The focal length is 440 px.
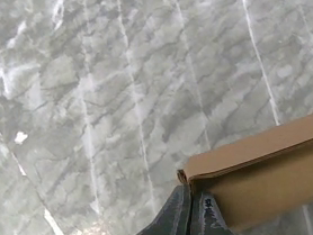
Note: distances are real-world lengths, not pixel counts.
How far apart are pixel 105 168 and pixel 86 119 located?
0.096ft

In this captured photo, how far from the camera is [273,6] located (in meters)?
0.264

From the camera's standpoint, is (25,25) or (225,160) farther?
(25,25)

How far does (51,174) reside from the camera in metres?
0.241

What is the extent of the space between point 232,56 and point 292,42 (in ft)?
0.122

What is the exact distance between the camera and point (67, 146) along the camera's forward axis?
245 millimetres

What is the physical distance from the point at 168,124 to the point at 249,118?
45 millimetres

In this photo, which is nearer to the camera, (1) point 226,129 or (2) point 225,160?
(2) point 225,160

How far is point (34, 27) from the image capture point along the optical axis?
267mm

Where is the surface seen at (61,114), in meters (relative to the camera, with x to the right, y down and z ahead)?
(-0.051, -0.001, 0.251)

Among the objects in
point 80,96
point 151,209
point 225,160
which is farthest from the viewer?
point 80,96

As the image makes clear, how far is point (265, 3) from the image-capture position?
0.868 feet

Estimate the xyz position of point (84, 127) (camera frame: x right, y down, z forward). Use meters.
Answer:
(-0.038, 0.006, 0.248)

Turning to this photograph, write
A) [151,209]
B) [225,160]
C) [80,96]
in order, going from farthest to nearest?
1. [80,96]
2. [151,209]
3. [225,160]

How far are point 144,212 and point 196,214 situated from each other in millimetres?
120

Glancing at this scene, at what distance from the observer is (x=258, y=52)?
25.5 cm

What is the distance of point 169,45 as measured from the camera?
0.851ft

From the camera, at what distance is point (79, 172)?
24.0 cm

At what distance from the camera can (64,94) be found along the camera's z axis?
254 mm

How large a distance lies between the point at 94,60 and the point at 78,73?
1.2cm

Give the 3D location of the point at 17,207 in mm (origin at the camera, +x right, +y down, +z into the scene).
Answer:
(-72, 47, 237)

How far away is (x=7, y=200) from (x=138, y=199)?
0.224ft
